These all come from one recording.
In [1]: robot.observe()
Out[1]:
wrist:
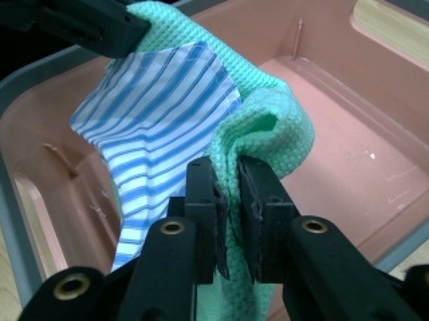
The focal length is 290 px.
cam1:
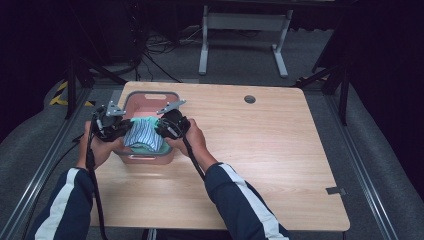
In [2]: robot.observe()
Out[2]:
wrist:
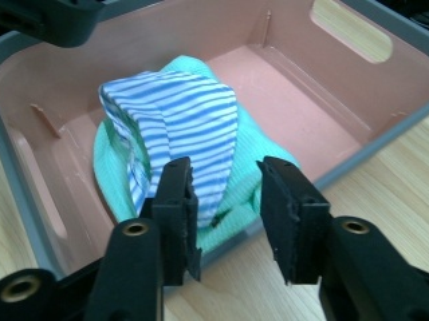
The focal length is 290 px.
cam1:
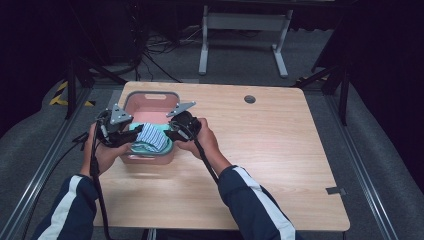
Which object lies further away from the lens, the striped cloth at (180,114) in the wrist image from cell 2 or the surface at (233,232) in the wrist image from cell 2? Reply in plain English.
Probably the striped cloth at (180,114) in the wrist image from cell 2.
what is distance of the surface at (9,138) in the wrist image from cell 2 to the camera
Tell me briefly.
15.2 centimetres.
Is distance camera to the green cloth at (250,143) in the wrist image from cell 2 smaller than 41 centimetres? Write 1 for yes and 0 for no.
1
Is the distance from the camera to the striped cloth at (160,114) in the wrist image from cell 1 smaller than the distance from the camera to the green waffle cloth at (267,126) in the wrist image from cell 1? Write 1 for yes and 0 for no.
0
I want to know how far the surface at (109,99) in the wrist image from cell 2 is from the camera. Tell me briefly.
Estimated at 23.2 centimetres.
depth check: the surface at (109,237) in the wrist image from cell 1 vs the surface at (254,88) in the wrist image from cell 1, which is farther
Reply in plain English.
The surface at (109,237) in the wrist image from cell 1, I'd say.
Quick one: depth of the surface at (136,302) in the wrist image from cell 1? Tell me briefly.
Approximately 4.8 centimetres.
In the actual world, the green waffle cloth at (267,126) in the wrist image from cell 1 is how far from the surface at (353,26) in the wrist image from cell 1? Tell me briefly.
Straight line: 19.3 centimetres.
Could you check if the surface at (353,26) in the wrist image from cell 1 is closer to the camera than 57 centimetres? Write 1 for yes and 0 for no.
1
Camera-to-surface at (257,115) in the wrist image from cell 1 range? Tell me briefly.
9.4 centimetres, roughly.
